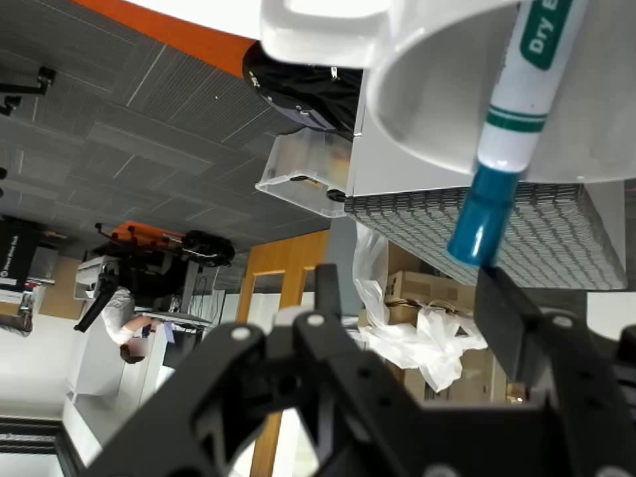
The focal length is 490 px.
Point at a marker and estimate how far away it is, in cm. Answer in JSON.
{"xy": [509, 142], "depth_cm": 14.1}
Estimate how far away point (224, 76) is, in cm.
175.5
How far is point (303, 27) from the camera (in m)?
0.119
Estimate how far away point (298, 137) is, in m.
2.021
